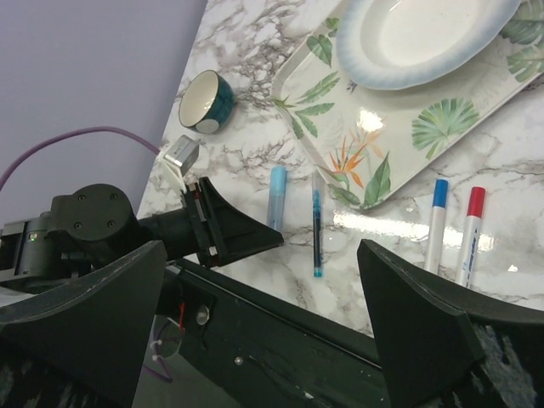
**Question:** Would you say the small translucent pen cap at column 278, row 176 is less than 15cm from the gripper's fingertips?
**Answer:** no

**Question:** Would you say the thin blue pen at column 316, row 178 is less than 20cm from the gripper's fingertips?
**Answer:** no

